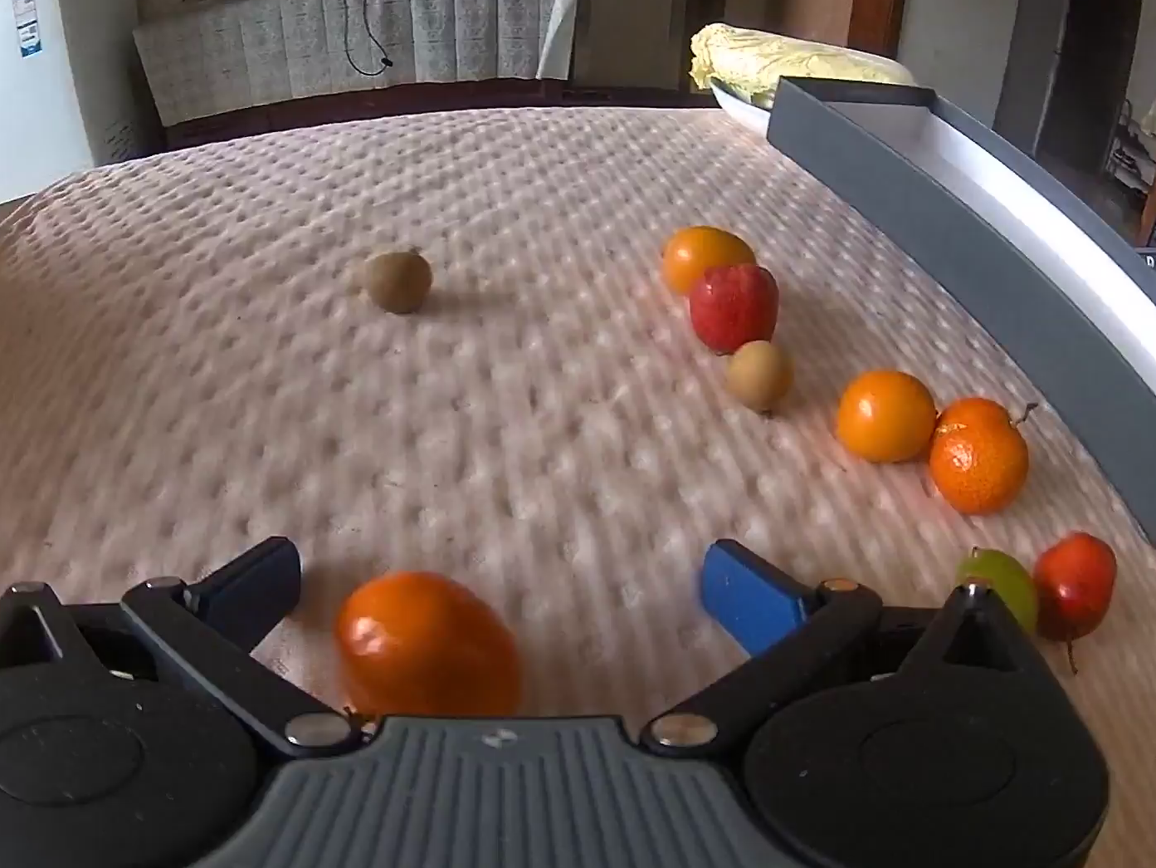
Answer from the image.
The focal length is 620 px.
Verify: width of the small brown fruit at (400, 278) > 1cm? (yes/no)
Yes

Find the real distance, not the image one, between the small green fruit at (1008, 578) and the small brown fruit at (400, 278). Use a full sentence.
Taking depth into account, the small green fruit at (1008, 578) and the small brown fruit at (400, 278) are 22.7cm apart.

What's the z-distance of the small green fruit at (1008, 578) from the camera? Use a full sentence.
The small green fruit at (1008, 578) is at a depth of 11.9cm.

